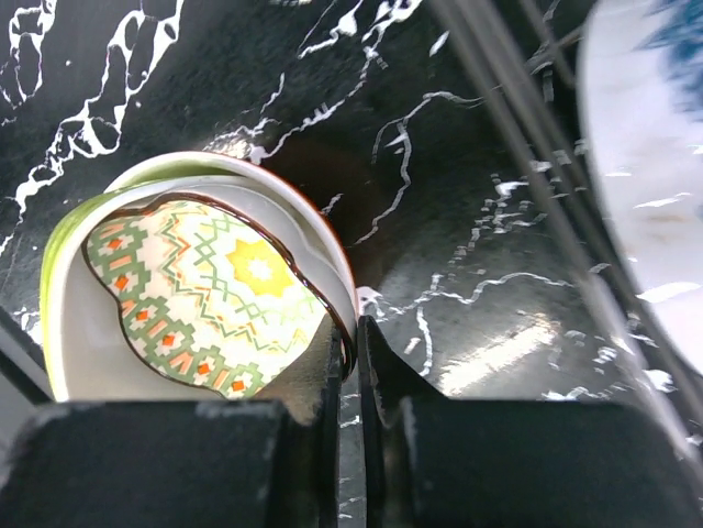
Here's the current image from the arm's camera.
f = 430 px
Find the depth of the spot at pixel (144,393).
About 6.4 in.

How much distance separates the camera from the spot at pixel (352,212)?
Maybe 8.1 in.

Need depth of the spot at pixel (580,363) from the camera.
Roughly 8.2 in.

